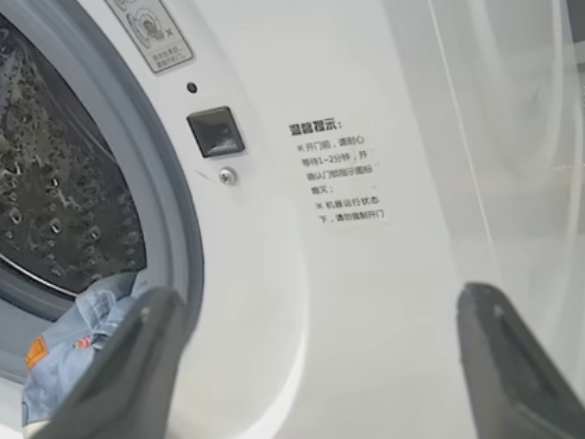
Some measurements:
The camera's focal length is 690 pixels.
The camera is separated from pixel <306, 44> by 25.7 cm.
The picture puts pixel <335, 206> at a depth of 29.1 cm.
Comparing pixel <510, 0> and pixel <411, 91>, the more distant object is pixel <510, 0>.
From the viewpoint of this photo, pixel <291, 421> is 38.3 cm away.
Depth-wise, of pixel <353, 9> and pixel <261, 271>, the nearer is pixel <353, 9>.
